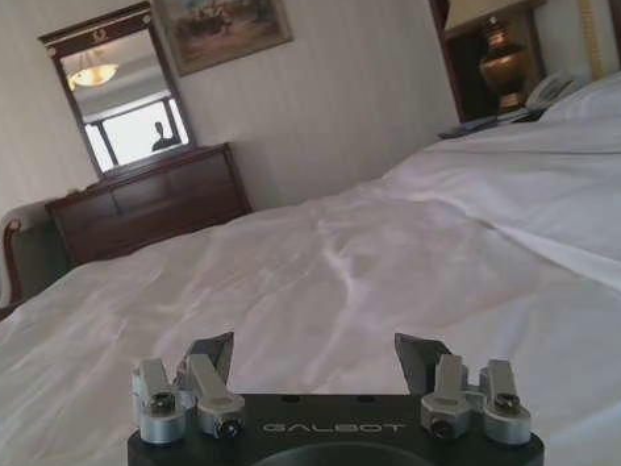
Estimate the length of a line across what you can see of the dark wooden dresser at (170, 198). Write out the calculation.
Physical size ≈ 113.0 cm
Edge pixels: (62, 236), (238, 175)
Size in pixels = √((238 − 62)² + (236 − 175)²) = 186 px
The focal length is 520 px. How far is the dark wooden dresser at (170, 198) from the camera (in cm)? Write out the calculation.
Distance = focal length × physical size ÷ size in pixels = 520 × 113.0 ÷ 186 = 315.9 cm
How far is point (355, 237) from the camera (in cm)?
98.6
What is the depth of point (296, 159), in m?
3.603
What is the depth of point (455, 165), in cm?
105.9
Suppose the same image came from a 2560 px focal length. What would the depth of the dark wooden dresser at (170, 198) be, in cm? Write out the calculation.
Distance = focal length × physical size ÷ size in pixels = 2560 × 113.0 ÷ 186 = 1555.3 cm
